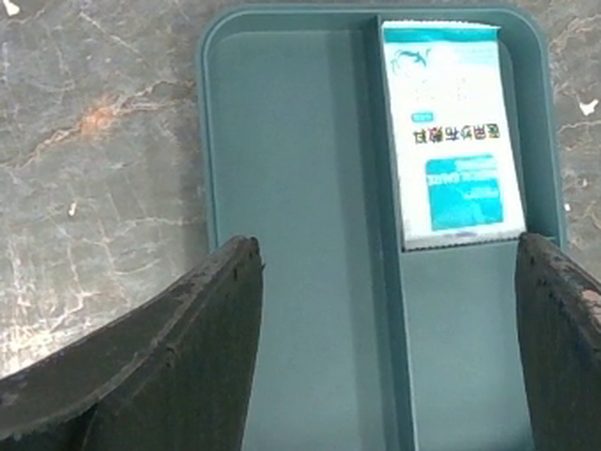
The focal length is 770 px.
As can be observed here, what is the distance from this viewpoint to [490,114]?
34.5cm

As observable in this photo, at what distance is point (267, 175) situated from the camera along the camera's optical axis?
0.339 meters

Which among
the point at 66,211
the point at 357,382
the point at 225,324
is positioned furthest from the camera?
the point at 357,382

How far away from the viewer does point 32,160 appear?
32.3cm

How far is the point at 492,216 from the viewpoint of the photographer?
34.0 centimetres

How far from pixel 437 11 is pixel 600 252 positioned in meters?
0.146

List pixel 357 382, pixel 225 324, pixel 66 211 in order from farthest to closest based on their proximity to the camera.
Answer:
pixel 357 382 → pixel 66 211 → pixel 225 324

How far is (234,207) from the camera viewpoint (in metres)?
0.336

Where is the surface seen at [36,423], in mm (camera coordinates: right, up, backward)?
(-22, -17, -70)

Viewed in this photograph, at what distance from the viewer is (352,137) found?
1.134 ft

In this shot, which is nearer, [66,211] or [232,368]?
[232,368]

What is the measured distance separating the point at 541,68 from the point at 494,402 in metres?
0.157

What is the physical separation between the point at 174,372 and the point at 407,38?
27.0cm

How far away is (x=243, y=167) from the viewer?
0.337m

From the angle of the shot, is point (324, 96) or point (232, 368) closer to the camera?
point (232, 368)

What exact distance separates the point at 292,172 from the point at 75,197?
0.295 ft

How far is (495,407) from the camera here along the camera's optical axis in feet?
1.173

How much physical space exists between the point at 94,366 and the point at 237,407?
0.146 ft

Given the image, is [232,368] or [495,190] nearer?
[232,368]

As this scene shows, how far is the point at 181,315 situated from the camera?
0.105 meters

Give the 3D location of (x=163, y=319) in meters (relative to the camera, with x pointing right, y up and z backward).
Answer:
(-0.018, -0.012, -0.105)

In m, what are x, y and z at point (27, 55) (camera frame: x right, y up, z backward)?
(-0.110, 0.070, -0.322)
